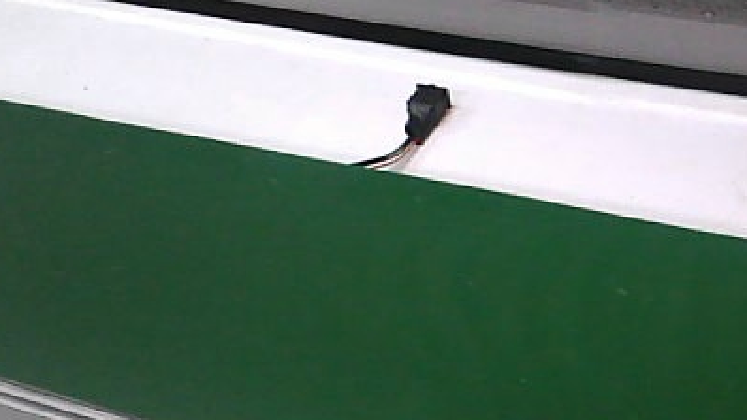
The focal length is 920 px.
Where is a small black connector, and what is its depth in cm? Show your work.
Pixel: (431, 100)
Edges: (408, 134), (440, 87)
Size in pixels = √((440 - 408)² + (134 - 87)²) = 57 px
Real size ≈ 3.6 cm
Distance from the camera = focal length · real size / size in pixels = 920 · 3.6 / 57 = 58.1 cm
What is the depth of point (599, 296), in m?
0.370
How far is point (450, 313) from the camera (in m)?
0.372
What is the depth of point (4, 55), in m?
0.651
